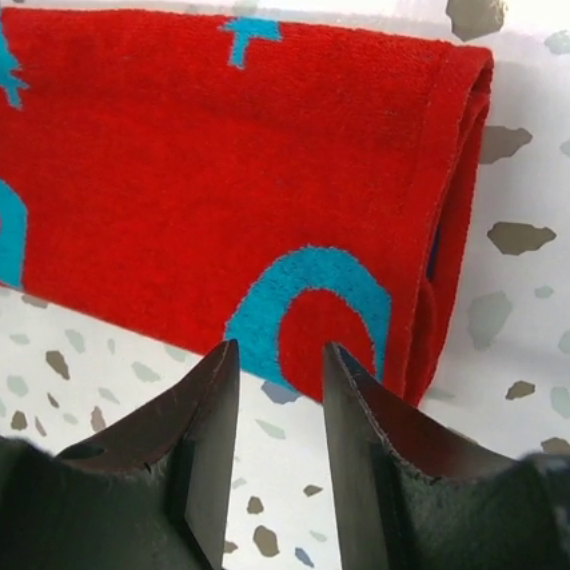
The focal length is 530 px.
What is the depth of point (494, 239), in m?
0.169
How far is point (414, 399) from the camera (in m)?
0.177
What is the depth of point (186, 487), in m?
0.070
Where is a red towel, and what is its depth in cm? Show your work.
Location: (195, 182)
Endpoints: (149, 334), (194, 16)
Apparent span = sqrt((194 - 149)**2 + (334 - 16)**2) = 321 px
Actual span ~ 12.0 cm
Distance from the camera = focal length * actual span / apparent span = 530 * 12.0 / 321 = 19.8 cm
